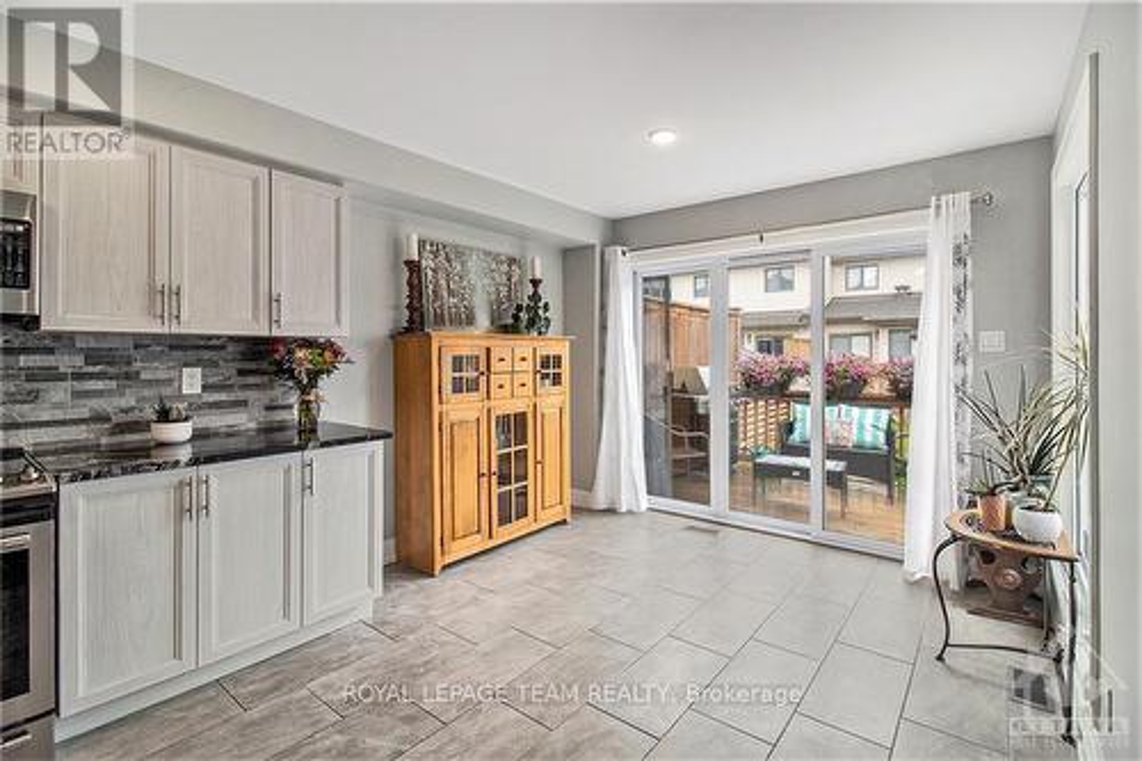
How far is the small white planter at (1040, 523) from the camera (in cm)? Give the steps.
Endpoints: (1012, 522), (1063, 528)
Actual size ~ 20.7 cm
Size in pixels = sqrt((1063 - 1012)**2 + (528 - 522)**2) = 51 px
Focal length ~ 560 px
Distance = focal length * actual size / size in pixels = 560 * 20.7 / 51 = 227.3 cm
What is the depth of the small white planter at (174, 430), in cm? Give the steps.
Endpoints: (150, 433), (193, 431)
Actual size ~ 18.8 cm
Size in pixels = sqrt((193 - 150)**2 + (433 - 431)**2) = 43 px
Distance = focal length * actual size / size in pixels = 560 * 18.8 / 43 = 244.8 cm
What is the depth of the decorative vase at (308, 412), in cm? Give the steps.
Endpoints: (311, 389), (309, 435)
Actual size ~ 24.3 cm
Size in pixels = sqrt((311 - 309)**2 + (435 - 389)**2) = 46 px
Distance = focal length * actual size / size in pixels = 560 * 24.3 / 46 = 295.8 cm
